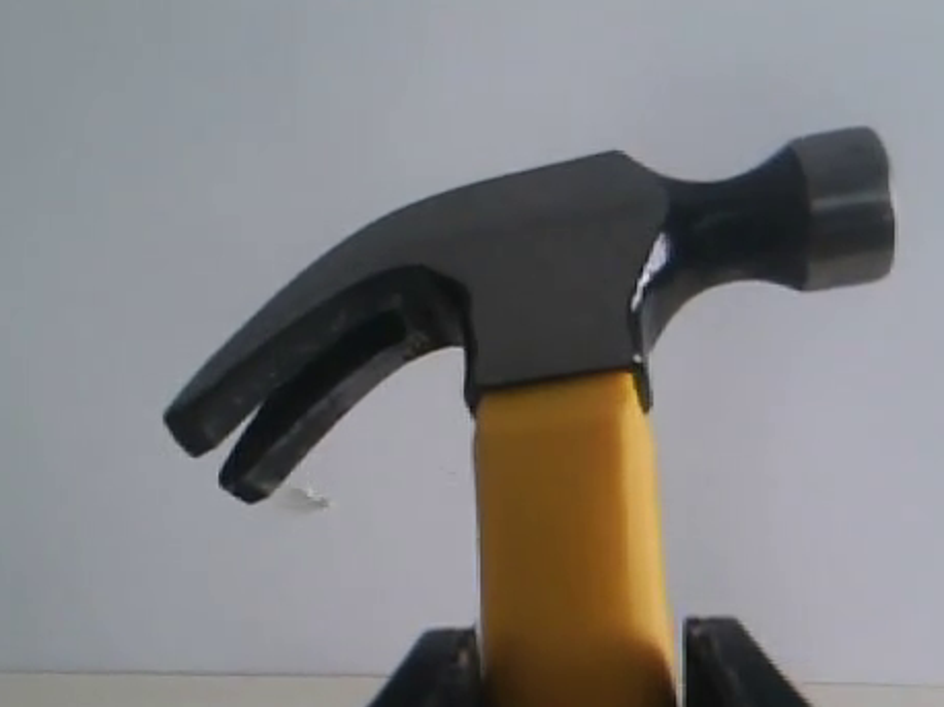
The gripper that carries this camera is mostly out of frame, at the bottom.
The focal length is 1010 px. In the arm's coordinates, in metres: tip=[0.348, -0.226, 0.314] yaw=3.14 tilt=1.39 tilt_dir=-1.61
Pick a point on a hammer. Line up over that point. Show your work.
Hammer: at (555, 514)
Spot straight below the gripper: (581, 696)
Gap right in the picture ≈ -0.008 m
Gap up in the picture ≈ 0.000 m
Picture right, in the arm's axes = (cos(yaw), sin(yaw)) = (cos(3.14), sin(3.14)) = (-1.000, 0.002)
Picture up, in the arm's axes = (-sin(yaw), cos(yaw)) = (-0.002, -1.000)
Move = gap right × picture right + gap up × picture up = -0.008 × (-1.000, 0.002) + 0.000 × (-0.002, -1.000) = (0.008, 0.000) m
Goal = tip + move = (0.348, -0.226) + (0.008, 0.000) = (0.356, -0.226) m
Distance to move = √(0.008² + 0.000²) = 0.008 m
Lined up before the move (within 0.02 m)? 0.008 < 0.02, so yes
